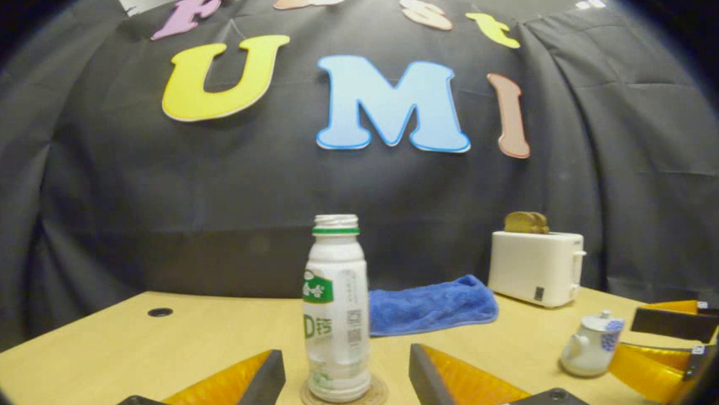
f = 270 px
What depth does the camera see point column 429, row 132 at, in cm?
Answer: 66.6 centimeters.
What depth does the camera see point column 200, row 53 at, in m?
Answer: 0.602 meters.
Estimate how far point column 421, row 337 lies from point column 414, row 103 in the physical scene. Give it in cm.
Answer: 62.4 centimeters.
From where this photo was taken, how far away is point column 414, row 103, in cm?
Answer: 66.9 centimeters.
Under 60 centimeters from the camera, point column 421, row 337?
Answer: Yes.
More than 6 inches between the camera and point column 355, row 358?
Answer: Yes.
